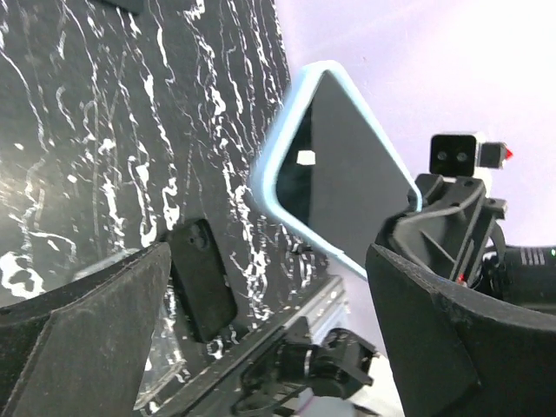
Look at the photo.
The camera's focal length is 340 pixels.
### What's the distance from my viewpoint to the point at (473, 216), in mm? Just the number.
263

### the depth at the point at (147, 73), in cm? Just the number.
40.8

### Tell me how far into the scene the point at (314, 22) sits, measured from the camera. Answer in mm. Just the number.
702

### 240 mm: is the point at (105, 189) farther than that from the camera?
yes

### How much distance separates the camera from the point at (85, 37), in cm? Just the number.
34.7

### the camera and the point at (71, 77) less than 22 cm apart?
no

